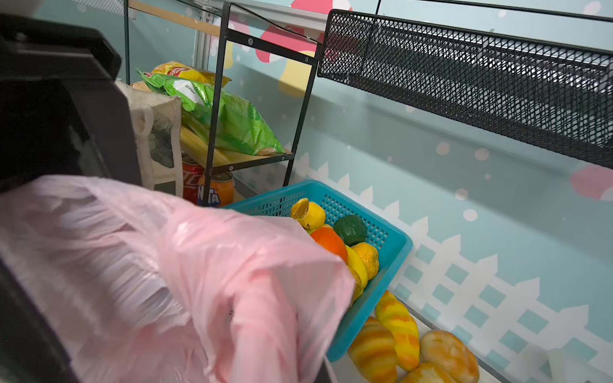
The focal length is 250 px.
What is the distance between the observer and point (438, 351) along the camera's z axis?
0.386 metres

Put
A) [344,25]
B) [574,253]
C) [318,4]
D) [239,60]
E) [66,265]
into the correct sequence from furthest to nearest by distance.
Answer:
1. [239,60]
2. [318,4]
3. [574,253]
4. [344,25]
5. [66,265]

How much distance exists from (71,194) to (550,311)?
0.608 meters

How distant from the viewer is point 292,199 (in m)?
0.560

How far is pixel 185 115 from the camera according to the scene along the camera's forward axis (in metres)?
0.394

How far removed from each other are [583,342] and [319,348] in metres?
0.576

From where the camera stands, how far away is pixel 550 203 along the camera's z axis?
401 mm

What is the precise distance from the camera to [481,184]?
1.460 feet

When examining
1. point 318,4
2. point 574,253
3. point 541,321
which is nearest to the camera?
point 574,253

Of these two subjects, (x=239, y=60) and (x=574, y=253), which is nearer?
(x=574, y=253)

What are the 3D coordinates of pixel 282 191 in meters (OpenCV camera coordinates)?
(-0.051, -0.001, 0.522)

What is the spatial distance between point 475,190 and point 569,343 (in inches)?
10.12

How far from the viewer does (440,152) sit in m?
0.471

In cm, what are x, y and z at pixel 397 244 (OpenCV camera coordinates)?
(18.2, 10.0, 51.4)

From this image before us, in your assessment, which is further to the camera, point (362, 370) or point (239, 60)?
point (239, 60)

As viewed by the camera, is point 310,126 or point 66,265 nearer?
point 66,265

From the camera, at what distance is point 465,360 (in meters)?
0.381

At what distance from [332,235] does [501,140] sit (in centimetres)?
31.1

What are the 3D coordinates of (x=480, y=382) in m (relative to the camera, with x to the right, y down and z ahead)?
(0.265, 0.274, 0.402)

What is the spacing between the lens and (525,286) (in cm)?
43.8

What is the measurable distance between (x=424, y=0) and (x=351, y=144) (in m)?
0.268

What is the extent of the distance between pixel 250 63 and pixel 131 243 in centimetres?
70.9

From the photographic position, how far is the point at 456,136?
0.453 metres
